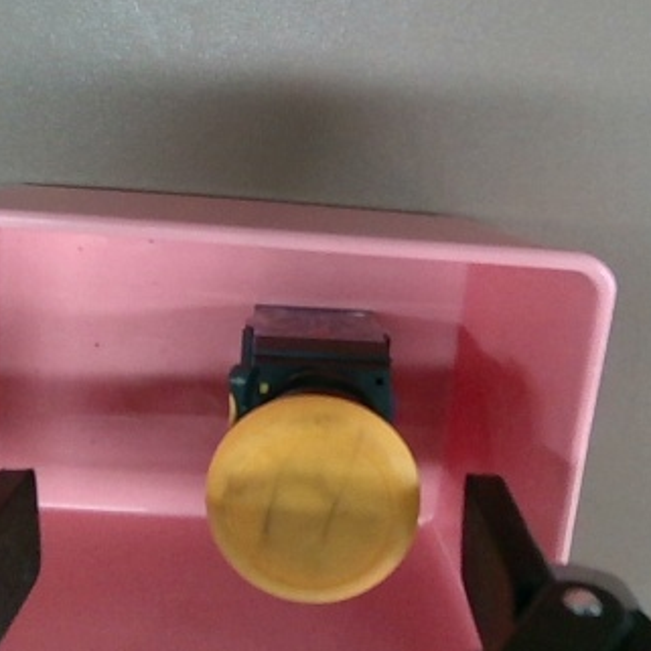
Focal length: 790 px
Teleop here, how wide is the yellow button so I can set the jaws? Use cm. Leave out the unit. 3.8
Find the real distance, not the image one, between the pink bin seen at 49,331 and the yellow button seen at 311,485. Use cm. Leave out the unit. 10.4
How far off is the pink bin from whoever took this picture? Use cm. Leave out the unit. 21.3
